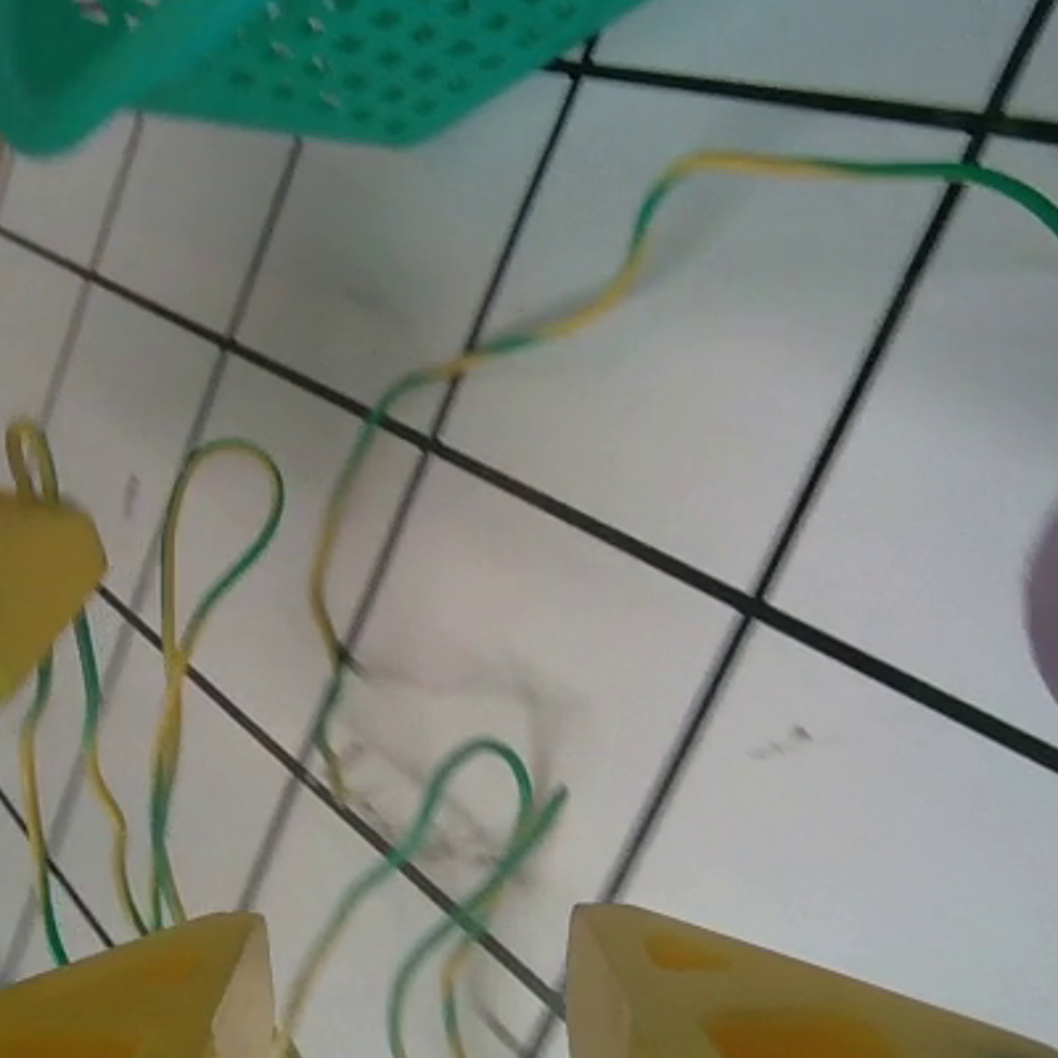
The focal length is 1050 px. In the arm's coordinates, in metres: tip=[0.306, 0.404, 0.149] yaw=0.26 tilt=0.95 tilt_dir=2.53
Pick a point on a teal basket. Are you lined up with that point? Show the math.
Teal basket: at (339, 35)
Spot straight below the gripper: (908, 872)
Gap right in the picture ~ -0.071 m
Gap up in the picture ~ 0.172 m
Picture right, in the arm's axes = (cos(yaw), sin(yaw)) = (cos(0.26), sin(0.26)) = (0.966, 0.257)
Picture up, in the arm's axes = (-sin(yaw), cos(yaw)) = (-0.257, 0.966)
Move = gap right * picture right + gap up * picture up = -0.071 * (0.966, 0.257) + 0.172 * (-0.257, 0.966) = (-0.113, 0.148) m
Target = tip + move = (0.306, 0.404) + (-0.113, 0.148) = (0.193, 0.552) m
Length of the move = sqrt((-0.113)**2 + 0.148**2) = 0.186 m
Lined up (within 0.02 m)? 0.186 >= 0.02, so no
